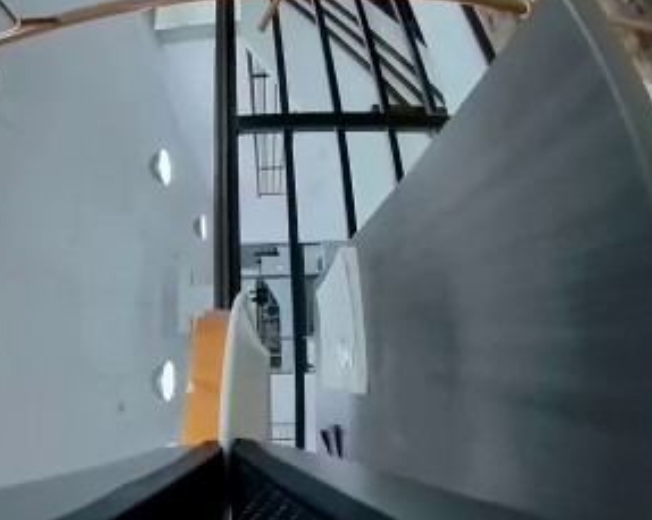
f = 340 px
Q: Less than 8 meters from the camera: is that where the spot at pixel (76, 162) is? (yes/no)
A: yes
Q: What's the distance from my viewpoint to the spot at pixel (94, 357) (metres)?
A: Maybe 3.71 meters.
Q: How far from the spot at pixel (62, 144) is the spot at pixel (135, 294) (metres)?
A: That's roughly 2.64 meters.
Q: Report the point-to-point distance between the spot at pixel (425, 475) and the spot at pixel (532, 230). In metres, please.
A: roughly 0.20 meters
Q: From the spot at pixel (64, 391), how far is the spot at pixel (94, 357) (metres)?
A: I'd say 0.72 meters.
